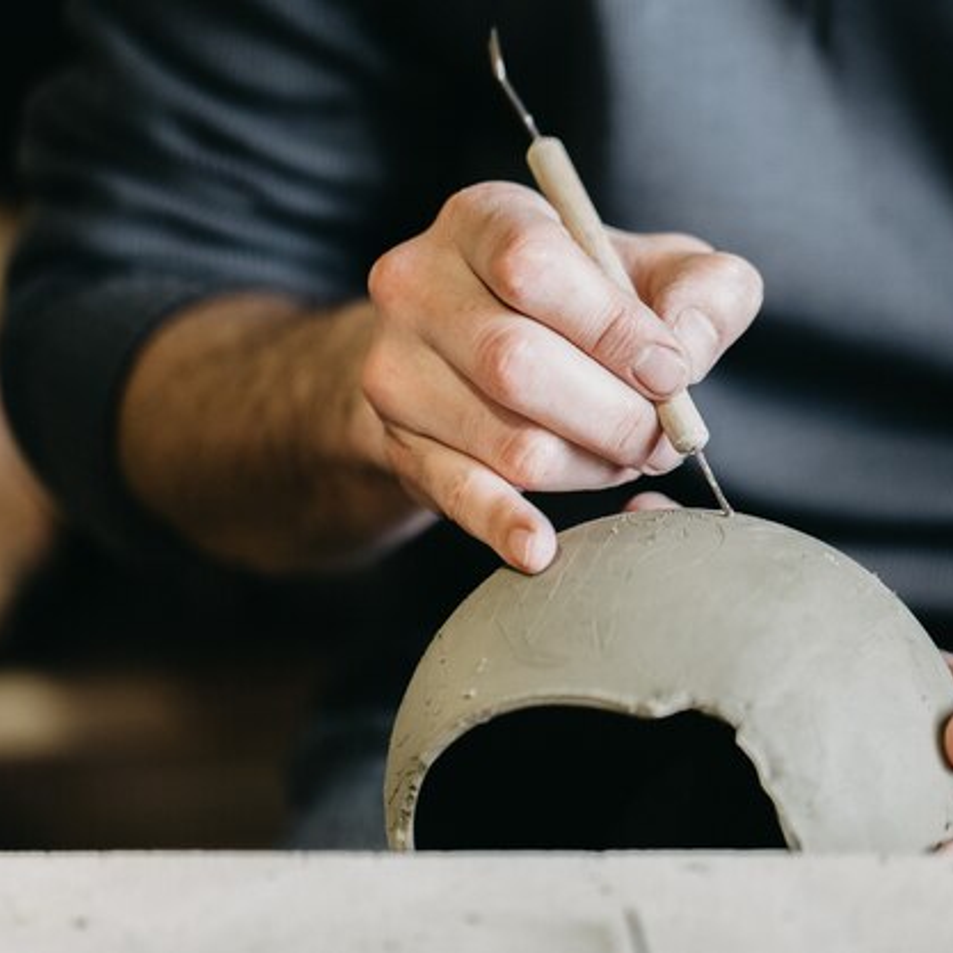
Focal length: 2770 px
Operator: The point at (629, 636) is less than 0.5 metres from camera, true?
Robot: no
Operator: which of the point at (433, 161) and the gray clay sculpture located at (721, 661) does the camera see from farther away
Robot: the point at (433, 161)
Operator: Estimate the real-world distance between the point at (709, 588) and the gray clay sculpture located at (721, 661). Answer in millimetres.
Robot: 25 millimetres
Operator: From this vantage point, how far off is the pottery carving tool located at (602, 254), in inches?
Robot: 30.4 inches
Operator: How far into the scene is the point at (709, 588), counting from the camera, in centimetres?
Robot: 71.6 centimetres
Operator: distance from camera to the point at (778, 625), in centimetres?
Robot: 70.8 centimetres
